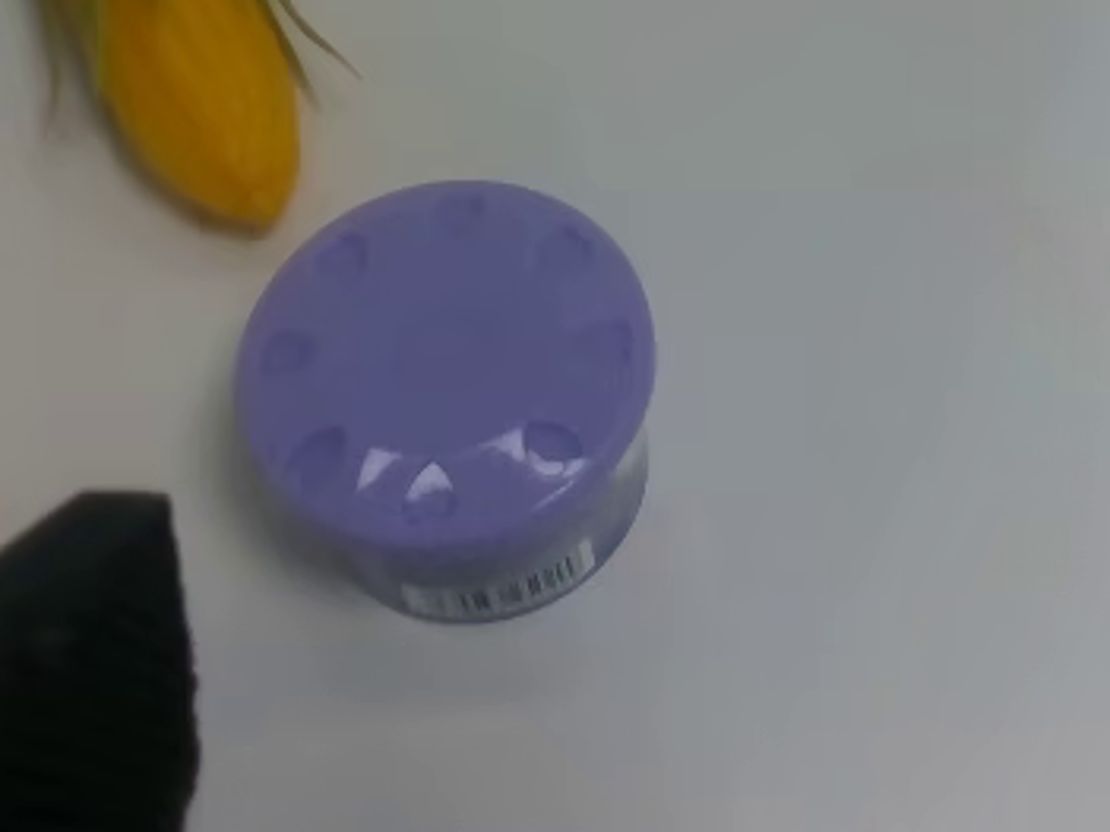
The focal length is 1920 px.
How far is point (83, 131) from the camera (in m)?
0.478
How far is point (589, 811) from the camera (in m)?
0.374
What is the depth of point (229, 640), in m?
0.397
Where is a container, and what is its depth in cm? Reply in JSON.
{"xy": [450, 393], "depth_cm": 35.9}
